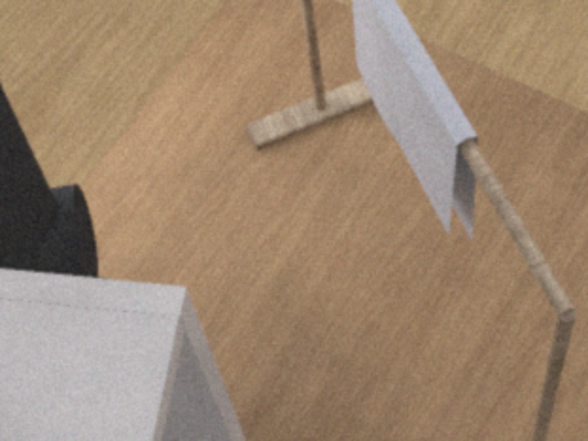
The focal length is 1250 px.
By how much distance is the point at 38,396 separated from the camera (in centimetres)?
61.0

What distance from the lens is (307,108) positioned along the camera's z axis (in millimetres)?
1311

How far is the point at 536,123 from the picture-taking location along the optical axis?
1.290 m

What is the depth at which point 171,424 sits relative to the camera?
772mm

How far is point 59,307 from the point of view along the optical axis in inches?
24.92

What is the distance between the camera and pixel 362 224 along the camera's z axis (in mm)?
1250
